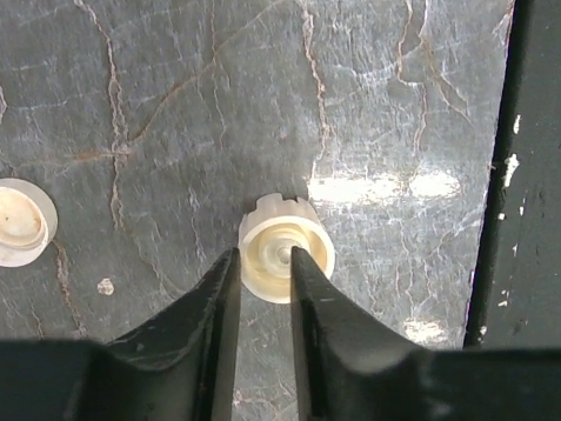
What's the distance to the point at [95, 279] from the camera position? Roughly 180 mm.
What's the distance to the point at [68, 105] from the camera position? Roughly 155 mm.
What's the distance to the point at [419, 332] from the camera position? Roughly 200 mm.
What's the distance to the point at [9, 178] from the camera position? Roughly 163 mm.
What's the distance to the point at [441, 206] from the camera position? Roughly 179 mm.
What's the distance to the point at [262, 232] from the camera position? Roughly 160 mm.
